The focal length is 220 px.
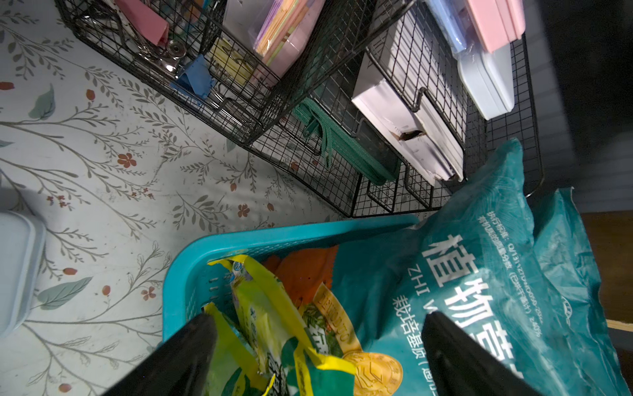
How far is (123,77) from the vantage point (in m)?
0.232

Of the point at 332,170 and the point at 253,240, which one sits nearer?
the point at 253,240

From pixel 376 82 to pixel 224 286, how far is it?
26.3 cm

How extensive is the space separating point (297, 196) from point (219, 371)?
22.0cm

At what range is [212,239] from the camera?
16.9cm

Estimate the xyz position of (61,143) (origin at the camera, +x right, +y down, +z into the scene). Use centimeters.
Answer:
(-22.9, -4.6, 19.8)

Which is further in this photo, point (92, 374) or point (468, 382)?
point (92, 374)

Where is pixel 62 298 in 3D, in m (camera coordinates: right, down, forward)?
(-0.216, 0.080, 0.188)

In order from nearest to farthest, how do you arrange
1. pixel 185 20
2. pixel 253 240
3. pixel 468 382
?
pixel 468 382 → pixel 253 240 → pixel 185 20

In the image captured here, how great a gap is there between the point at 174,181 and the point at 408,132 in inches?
10.63

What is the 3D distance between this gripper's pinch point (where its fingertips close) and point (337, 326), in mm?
103

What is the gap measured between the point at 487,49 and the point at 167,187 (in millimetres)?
347

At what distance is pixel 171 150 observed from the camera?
25.0 centimetres

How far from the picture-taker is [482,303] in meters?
0.153

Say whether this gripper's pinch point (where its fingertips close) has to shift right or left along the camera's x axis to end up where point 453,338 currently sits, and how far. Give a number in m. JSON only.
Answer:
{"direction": "right", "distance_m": 0.047}

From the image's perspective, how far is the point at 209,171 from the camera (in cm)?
27.3

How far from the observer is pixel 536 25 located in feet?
1.123

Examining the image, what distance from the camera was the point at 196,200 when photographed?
260 millimetres

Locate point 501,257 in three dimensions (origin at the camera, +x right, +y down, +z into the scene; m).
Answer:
(0.126, 0.038, 0.150)

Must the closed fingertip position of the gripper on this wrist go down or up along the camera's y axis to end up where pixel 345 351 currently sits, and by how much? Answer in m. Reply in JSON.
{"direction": "down", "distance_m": 0.063}

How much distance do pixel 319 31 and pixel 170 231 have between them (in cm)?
27.3

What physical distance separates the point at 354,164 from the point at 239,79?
0.612 ft

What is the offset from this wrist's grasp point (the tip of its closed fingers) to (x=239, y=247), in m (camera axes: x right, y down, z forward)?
(-0.063, -0.012, 0.086)

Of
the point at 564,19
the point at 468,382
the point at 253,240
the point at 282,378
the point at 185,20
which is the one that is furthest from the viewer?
the point at 564,19

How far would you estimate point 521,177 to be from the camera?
162 millimetres

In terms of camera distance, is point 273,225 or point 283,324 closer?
point 283,324

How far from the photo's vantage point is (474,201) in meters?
0.163
